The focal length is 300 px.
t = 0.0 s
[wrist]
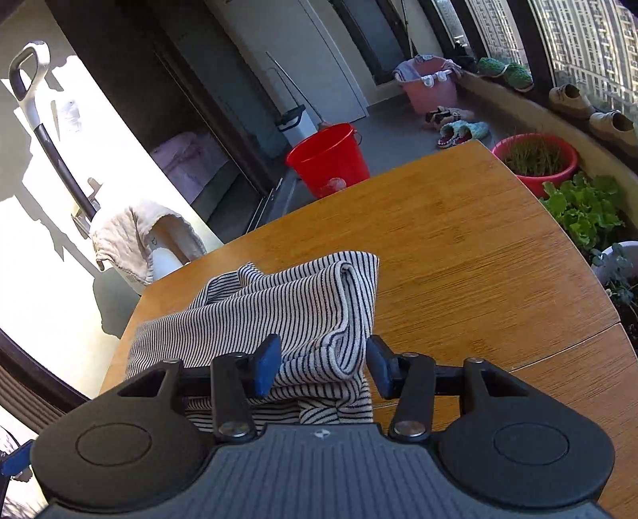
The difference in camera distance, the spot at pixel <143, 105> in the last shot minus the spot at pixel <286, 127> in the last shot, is -0.532 m.
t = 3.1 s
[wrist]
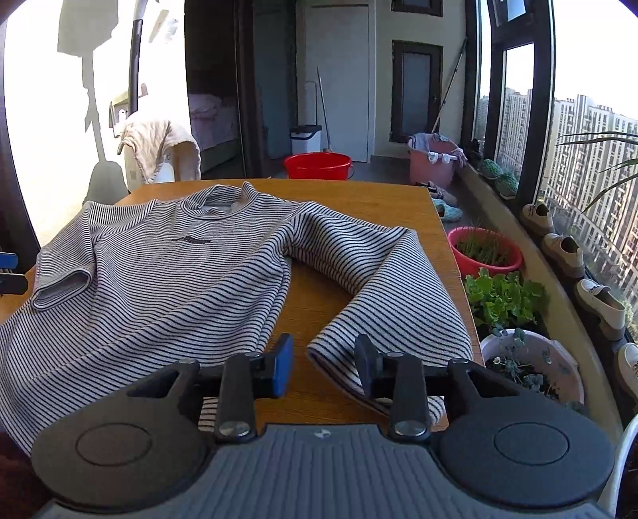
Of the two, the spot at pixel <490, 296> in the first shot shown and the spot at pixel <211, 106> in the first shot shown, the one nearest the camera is the spot at pixel <490, 296> in the first shot shown.
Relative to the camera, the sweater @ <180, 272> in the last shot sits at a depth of 0.272 m.
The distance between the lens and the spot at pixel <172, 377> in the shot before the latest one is 0.074 m.
